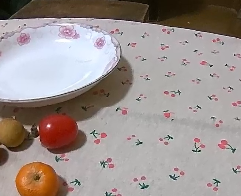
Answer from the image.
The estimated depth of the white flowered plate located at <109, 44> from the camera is thirty-five centimetres.
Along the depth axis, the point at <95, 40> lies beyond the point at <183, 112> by eight centimetres.
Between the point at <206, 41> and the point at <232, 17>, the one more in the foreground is the point at <206, 41>.
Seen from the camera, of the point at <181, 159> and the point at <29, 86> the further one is the point at <29, 86>.
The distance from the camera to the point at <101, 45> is thirty-six centimetres.
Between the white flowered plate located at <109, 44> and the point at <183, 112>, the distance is thirteen centimetres.
